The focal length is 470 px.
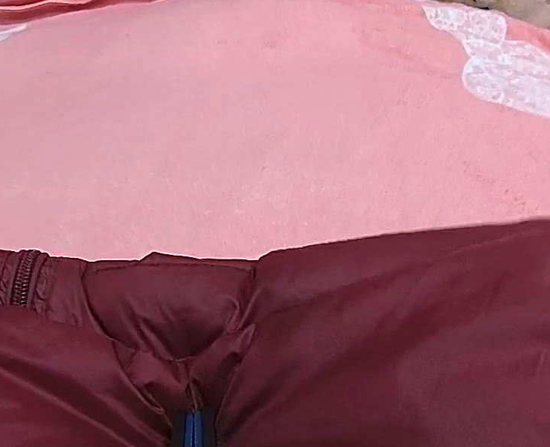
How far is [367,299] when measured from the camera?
0.120 metres

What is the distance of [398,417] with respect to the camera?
0.304 feet

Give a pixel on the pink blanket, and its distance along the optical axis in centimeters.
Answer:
(199,135), 27.6 centimeters

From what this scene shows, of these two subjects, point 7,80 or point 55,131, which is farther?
point 7,80

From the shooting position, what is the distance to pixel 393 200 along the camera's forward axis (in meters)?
0.225

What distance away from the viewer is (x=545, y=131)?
312mm

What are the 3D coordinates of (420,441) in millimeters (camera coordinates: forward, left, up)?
(89, -32, -44)

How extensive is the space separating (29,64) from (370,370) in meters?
0.444

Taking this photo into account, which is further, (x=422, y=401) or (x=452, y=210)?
(x=452, y=210)

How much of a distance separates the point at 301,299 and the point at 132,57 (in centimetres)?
33.1

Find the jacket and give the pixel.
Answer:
[425, 349]

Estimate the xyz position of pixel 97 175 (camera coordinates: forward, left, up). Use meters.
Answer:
(0.247, 0.097, 0.029)

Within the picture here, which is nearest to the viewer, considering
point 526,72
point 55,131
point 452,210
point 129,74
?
point 452,210

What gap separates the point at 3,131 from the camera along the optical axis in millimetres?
303

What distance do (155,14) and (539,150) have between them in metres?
0.389

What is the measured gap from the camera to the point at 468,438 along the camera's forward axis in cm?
8.9

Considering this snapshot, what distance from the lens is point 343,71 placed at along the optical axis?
0.352 meters

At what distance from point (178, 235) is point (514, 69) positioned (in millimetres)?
388

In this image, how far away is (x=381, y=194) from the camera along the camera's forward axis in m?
0.230
